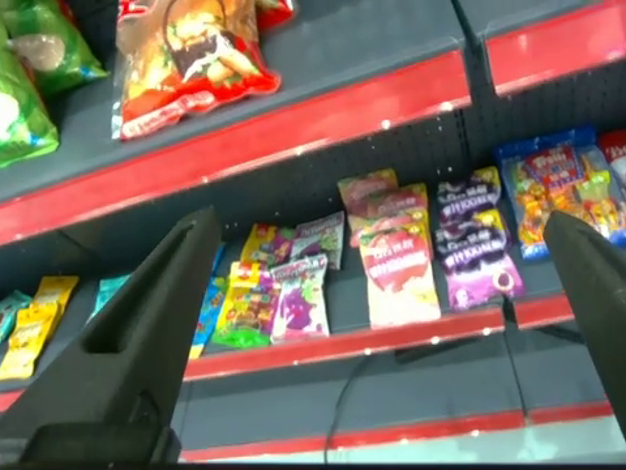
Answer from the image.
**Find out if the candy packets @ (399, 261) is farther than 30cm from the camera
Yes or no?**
yes

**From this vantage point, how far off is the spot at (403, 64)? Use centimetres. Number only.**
32.5

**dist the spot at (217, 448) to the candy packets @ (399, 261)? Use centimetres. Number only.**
69.9

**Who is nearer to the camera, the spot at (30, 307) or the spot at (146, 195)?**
spot at (146, 195)

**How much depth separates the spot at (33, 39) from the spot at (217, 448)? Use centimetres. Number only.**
48.3

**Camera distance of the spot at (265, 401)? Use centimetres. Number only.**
105.5

